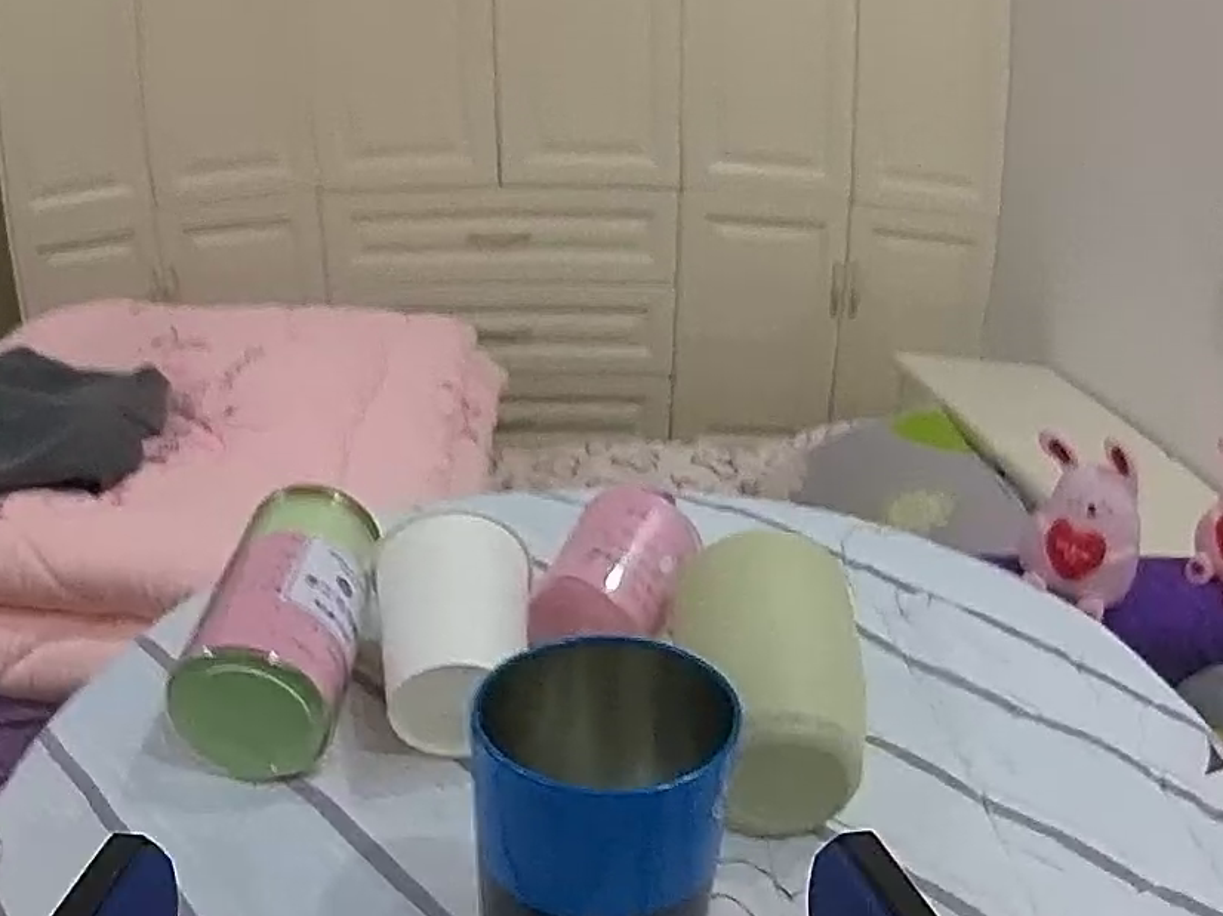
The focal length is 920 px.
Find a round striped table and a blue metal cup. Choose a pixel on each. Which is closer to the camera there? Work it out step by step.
Round striped table: at (1026, 808), depth ≈ 31.4 cm
Blue metal cup: at (600, 845), depth ≈ 19.8 cm
Compare the depths: 19.8 < 31.4
Closer: blue metal cup
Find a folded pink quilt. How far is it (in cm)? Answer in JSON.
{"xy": [153, 497], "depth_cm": 94.2}
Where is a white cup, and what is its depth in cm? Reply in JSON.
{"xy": [452, 611], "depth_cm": 35.2}
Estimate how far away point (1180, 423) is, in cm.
124.9
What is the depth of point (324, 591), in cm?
36.4
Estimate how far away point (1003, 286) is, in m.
1.83
